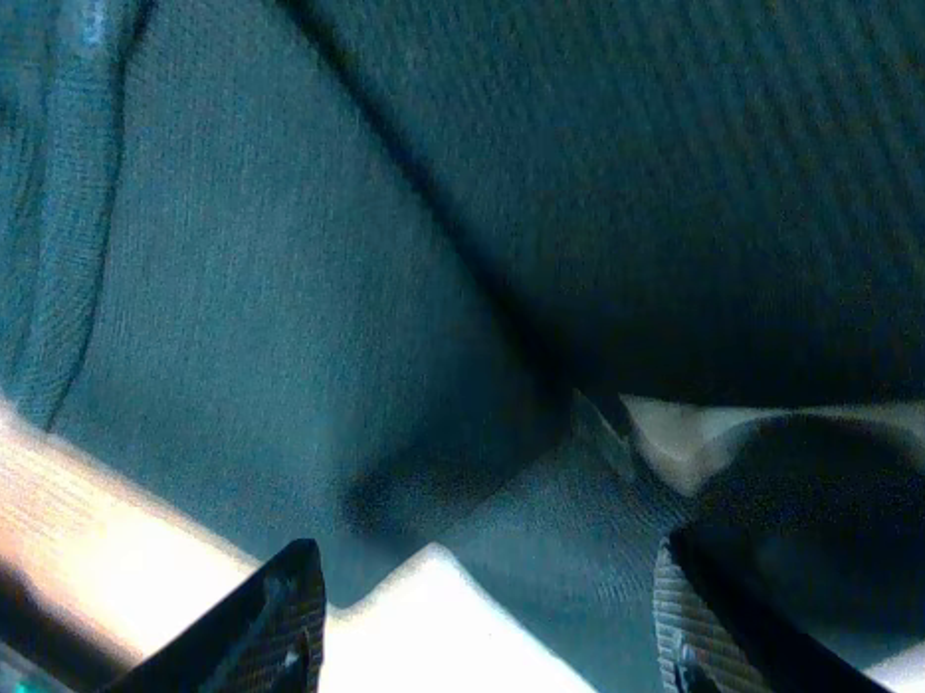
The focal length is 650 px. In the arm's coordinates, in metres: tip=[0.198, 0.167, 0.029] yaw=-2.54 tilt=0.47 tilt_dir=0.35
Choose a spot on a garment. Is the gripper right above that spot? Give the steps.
Garment: pixel (290, 228)
Where the gripper would land: (564, 485)
Gap right in the picture ≈ -0.063 m
Gap up in the picture ≈ 0.046 m
Picture right, in the arm's axes = (cos(yaw), sin(yaw)) = (cos(-2.54), sin(-2.54)) = (-0.824, -0.566)
Picture up, in the arm's axes = (-sin(yaw), cos(yaw)) = (0.566, -0.824)
Move = gap right * picture right + gap up * picture up = -0.063 * (-0.824, -0.566) + 0.046 * (0.566, -0.824) = (0.078, -0.002) m
New position = tip + move = (0.198, 0.167) + (0.078, -0.002) = (0.276, 0.165) m
Length of the move = sqrt(0.078^2 + (-0.002)^2) = 0.078 m
Lined up (within 0.02 m)? 0.078 >= 0.02, so no
